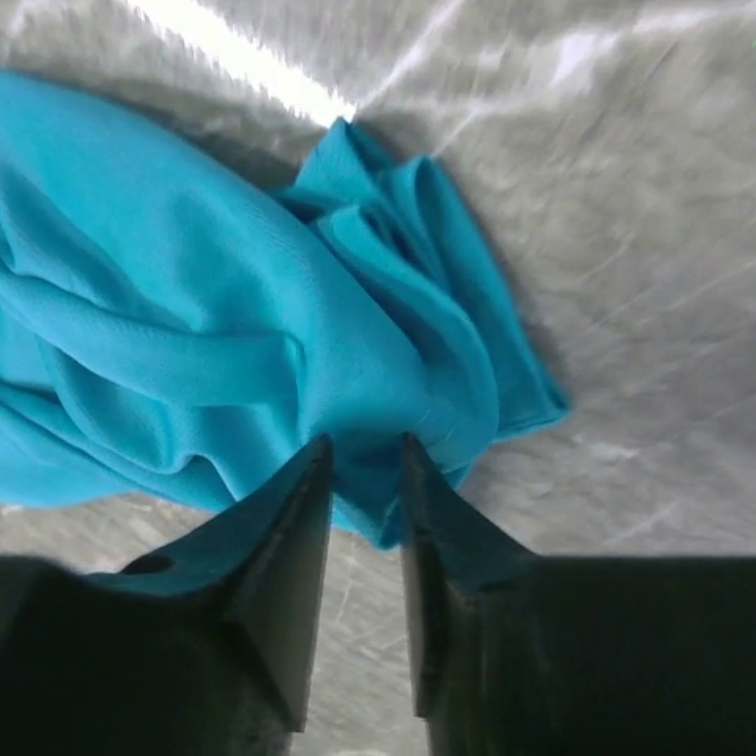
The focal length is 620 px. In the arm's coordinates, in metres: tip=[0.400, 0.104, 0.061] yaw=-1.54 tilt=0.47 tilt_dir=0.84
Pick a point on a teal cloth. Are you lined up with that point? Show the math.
Teal cloth: at (106, 318)
Going straight down, the gripper lands at: (364, 450)
Gap right in the picture ≈ -0.073 m
Gap up in the picture ≈ 0.022 m
Picture right, in the arm's axes = (cos(yaw), sin(yaw)) = (cos(-1.54), sin(-1.54)) = (0.031, -1.000)
Picture up, in the arm's axes = (-sin(yaw), cos(yaw)) = (1.000, 0.031)
Move = gap right · picture right + gap up · picture up = -0.073 · (0.031, -1.000) + 0.022 · (1.000, 0.031) = (0.020, 0.074) m
Target = tip + move = (0.400, 0.104) + (0.020, 0.074) = (0.420, 0.178) m
Distance to move = √(0.020² + 0.074²) = 0.077 m
Lined up (within 0.02 m)? 0.077 ≥ 0.02, so no
